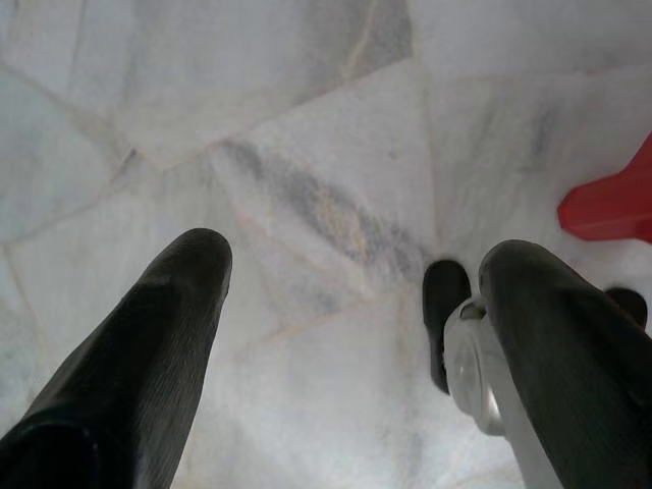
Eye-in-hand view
The spot at pixel (42, 348) and the marble floor near (306, 122): distance? Tell me briefly.
Answer:
Roughly 57.3cm.
Is the marble floor near (306, 122) or the spot at pixel (193, 285) the nearer one? Tell me briefly.
Answer:
Should be the spot at pixel (193, 285).
distance from the spot at pixel (450, 300) to the spot at pixel (193, 285)? Tell me briefly.
Answer:
The distance is about 55.4cm.
Camera-to-spot at pixel (42, 348) range? Tell me briefly.
Answer:
Roughly 68.2cm from the viewpoint.
What's the z-distance of the spot at pixel (450, 300) from the camera? Tell me briefly.
Answer:
It's about 58.9cm away.
Where along the depth axis is the spot at pixel (201, 65), counting from the camera? Tell me briefly.
Answer:
I'd estimate 66.2cm.
